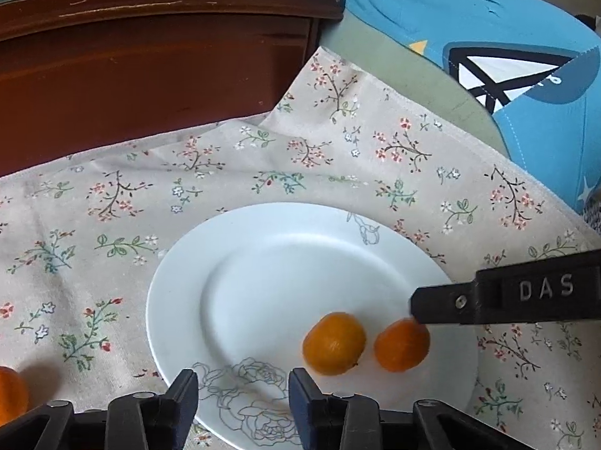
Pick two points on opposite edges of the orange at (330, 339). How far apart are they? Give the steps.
Physical size ≈ 3.0 cm
Edges: (315, 324), (355, 364)
Apparent size = sqrt((355 - 315)^2 + (364 - 324)^2) = 57 px
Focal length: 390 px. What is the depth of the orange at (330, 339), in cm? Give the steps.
Distance = focal length * physical size / apparent size = 390 * 3.0 / 57 = 20.5 cm
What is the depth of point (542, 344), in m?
0.24
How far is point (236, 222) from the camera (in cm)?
28.1
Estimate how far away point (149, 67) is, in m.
0.30
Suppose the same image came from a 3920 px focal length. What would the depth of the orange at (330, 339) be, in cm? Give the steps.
Distance = focal length * physical size / apparent size = 3920 * 3.0 / 57 = 206.3 cm
